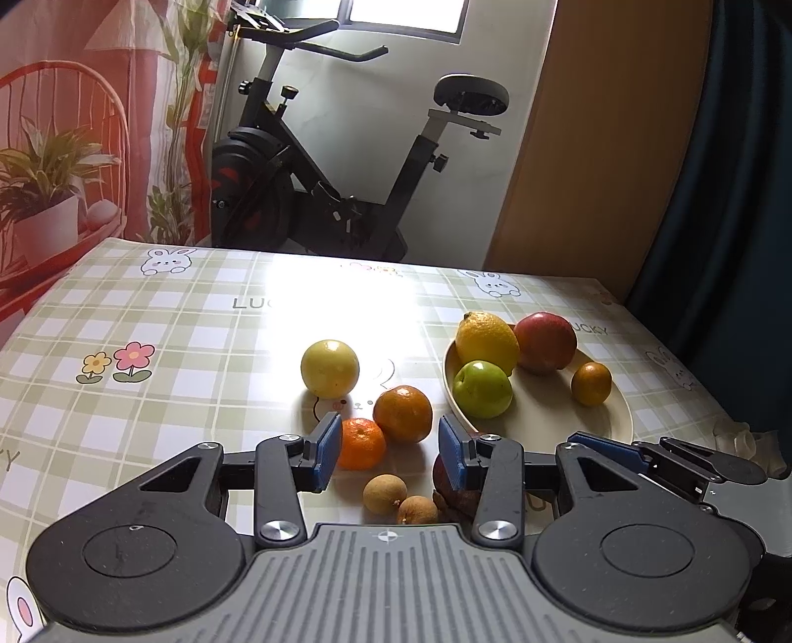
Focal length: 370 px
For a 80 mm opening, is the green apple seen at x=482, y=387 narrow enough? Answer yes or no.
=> yes
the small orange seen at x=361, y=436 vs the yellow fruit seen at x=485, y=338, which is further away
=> the yellow fruit
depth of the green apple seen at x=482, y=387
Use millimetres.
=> 274 mm
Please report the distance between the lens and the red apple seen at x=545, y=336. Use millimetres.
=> 328 mm
